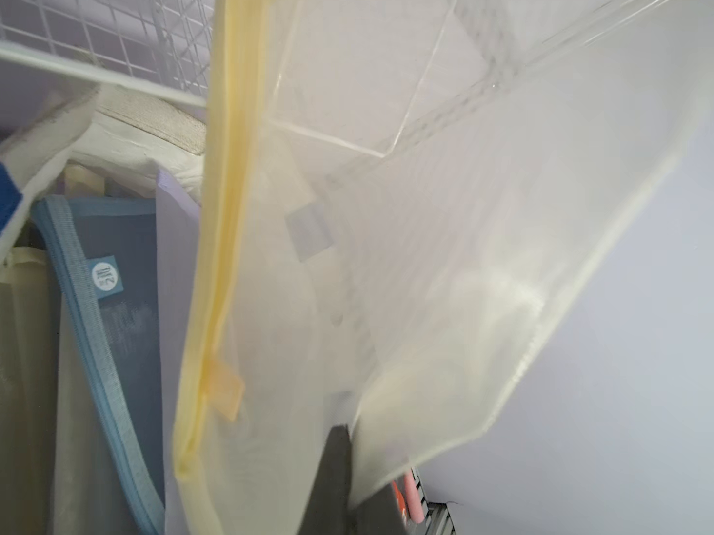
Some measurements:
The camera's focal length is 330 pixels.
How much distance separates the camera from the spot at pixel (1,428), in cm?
The spot at pixel (1,428) sits about 19.0cm away.
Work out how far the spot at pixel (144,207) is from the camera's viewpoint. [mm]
The depth is 222mm.
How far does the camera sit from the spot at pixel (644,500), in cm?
It's roughly 56.6cm from the lens.
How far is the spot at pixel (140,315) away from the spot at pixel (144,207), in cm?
Close to 7.1cm.
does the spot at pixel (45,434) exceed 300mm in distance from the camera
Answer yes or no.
no
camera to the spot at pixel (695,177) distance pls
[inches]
The depth is 18.6in.
